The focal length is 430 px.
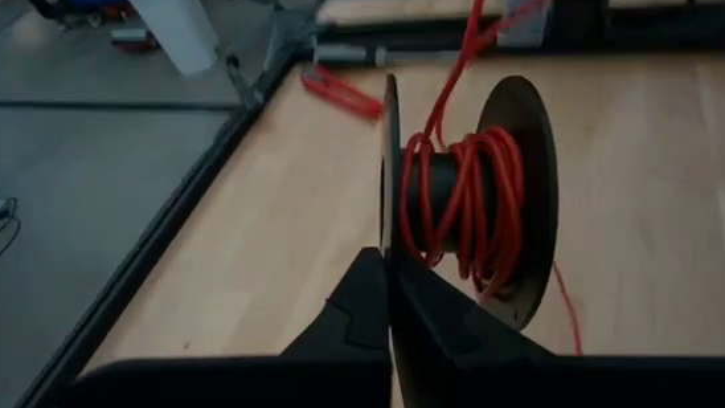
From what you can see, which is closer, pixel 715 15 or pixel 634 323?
pixel 634 323

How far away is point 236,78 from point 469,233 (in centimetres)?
51.4

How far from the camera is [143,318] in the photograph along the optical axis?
0.389m

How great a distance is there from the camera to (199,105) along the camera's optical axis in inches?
85.34

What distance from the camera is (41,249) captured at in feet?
5.745

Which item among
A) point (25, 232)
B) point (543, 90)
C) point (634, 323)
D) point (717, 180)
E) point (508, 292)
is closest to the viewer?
point (508, 292)

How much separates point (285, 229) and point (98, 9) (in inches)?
146.74

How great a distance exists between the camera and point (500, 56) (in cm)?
50.3

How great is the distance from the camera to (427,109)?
476 millimetres

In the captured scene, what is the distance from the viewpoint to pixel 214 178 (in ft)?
1.604

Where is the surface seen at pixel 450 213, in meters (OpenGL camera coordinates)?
(0.023, -0.003, -0.113)

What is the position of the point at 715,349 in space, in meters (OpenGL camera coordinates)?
(0.217, -0.089, -0.267)

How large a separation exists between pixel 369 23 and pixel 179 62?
84.78 inches

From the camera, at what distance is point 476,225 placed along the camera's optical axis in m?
0.116

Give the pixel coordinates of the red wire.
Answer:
[483, 199]

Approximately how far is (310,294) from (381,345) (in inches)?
12.22

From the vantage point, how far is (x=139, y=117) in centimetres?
225.1

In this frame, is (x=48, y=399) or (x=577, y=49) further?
(x=577, y=49)
